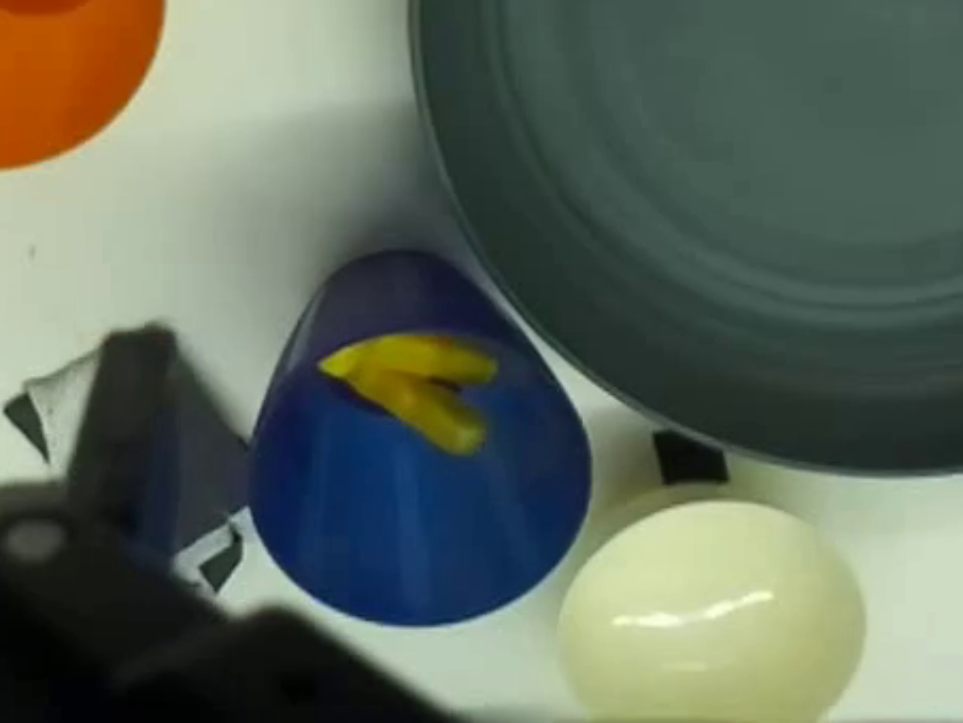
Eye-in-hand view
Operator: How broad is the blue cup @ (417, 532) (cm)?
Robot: Something like 8.0 centimetres.
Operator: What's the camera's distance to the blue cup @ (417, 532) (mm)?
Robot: The blue cup @ (417, 532) sits about 374 millimetres away.
